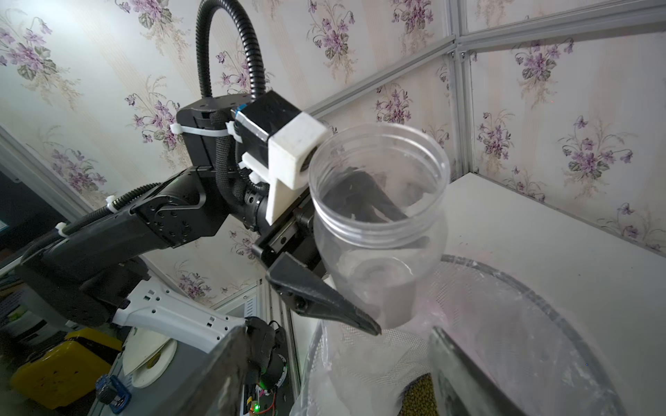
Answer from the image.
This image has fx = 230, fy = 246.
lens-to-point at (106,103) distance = 49.1 cm
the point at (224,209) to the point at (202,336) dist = 27.4 cm
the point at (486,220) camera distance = 62.8 cm
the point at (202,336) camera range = 39.5 cm
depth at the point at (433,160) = 10.8 cm
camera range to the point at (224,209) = 24.7 cm
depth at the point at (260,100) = 13.4 cm
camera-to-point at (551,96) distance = 52.0 cm
